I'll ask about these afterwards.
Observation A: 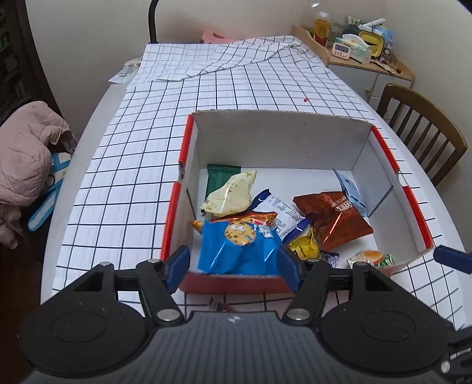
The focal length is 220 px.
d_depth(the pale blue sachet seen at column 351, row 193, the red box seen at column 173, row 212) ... 78 millimetres
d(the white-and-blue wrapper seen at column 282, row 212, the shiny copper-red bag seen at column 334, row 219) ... 72 millimetres
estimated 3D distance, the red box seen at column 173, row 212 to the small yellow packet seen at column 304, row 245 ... 154 millimetres
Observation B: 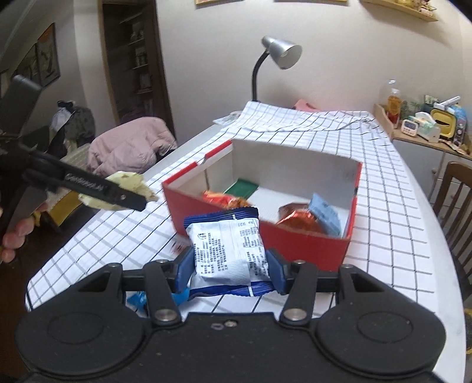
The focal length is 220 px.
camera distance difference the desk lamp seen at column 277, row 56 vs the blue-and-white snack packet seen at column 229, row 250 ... 612 millimetres
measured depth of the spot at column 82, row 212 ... 1677 millimetres
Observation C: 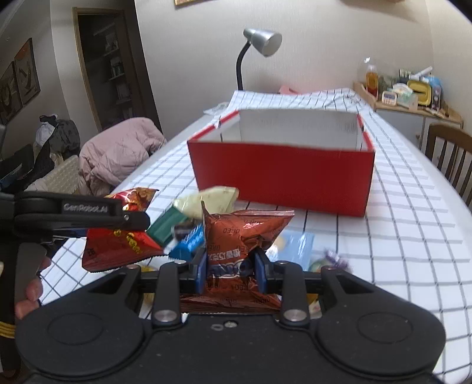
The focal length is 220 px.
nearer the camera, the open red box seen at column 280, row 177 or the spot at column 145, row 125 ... the open red box seen at column 280, row 177
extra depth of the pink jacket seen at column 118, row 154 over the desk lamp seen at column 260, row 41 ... 240 millimetres
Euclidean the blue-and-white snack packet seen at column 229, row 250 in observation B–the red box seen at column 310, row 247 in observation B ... 129 millimetres
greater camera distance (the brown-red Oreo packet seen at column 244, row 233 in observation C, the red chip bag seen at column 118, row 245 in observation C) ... the red chip bag
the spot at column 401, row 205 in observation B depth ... 393 millimetres
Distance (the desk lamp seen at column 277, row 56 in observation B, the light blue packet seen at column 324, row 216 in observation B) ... 749 millimetres
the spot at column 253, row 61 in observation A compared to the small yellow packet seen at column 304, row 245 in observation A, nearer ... the small yellow packet seen at column 304, row 245 in observation A
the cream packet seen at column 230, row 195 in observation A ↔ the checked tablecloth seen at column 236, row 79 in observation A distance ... 472 millimetres
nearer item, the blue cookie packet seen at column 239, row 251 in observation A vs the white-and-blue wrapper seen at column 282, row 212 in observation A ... the blue cookie packet
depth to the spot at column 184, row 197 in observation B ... 309 millimetres
